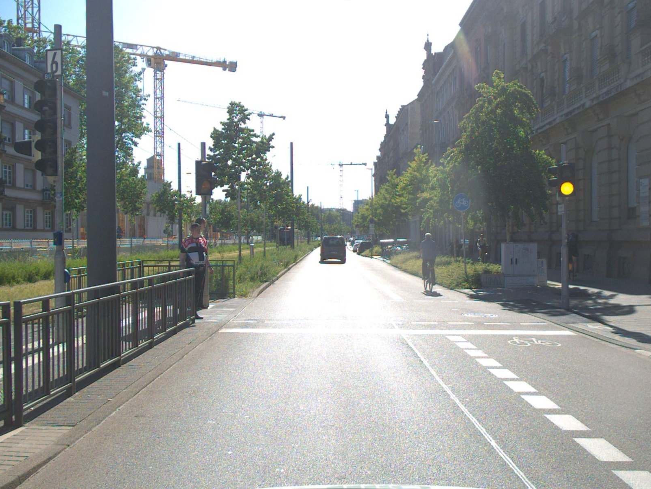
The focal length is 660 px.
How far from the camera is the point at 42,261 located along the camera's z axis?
28.3 meters

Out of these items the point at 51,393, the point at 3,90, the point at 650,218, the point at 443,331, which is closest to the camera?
the point at 51,393

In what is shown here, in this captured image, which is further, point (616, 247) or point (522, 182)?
point (616, 247)

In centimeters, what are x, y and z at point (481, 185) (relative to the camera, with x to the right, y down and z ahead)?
(551, -198, 2302)

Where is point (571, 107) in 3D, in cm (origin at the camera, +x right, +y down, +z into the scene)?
(1011, -536, 2665)

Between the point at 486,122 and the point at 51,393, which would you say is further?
the point at 486,122

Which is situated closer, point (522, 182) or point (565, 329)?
point (565, 329)

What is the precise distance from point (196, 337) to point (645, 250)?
663 inches

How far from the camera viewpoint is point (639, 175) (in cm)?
2214

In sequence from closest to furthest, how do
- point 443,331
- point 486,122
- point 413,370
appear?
point 413,370 < point 443,331 < point 486,122

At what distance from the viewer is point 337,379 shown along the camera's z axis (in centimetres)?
720

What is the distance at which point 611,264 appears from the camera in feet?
79.6

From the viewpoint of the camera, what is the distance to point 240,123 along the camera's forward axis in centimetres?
2471

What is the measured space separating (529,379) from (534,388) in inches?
19.6

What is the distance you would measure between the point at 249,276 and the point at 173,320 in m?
11.3

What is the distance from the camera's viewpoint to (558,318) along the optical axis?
43.1 feet

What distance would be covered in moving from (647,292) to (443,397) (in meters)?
13.5

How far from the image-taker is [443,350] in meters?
9.15

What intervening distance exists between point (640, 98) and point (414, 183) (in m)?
23.3

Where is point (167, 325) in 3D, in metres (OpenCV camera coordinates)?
(-2.38, 1.15, 9.94)

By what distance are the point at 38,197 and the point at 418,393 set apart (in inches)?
2225

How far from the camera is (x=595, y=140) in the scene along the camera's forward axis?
25821 mm

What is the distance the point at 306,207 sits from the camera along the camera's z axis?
243ft
